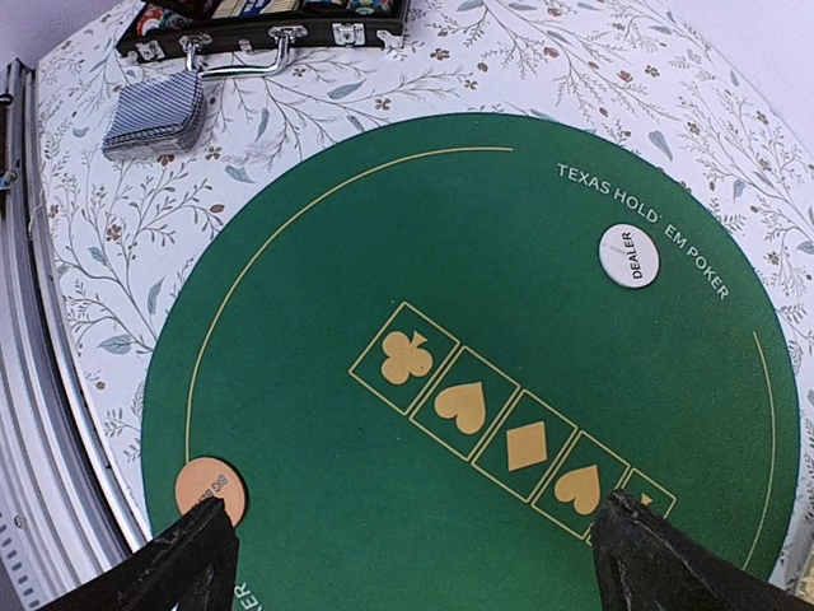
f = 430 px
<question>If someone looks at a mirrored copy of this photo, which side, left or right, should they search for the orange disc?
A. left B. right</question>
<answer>B. right</answer>
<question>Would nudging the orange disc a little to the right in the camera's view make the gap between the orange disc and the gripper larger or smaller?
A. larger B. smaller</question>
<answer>B. smaller</answer>
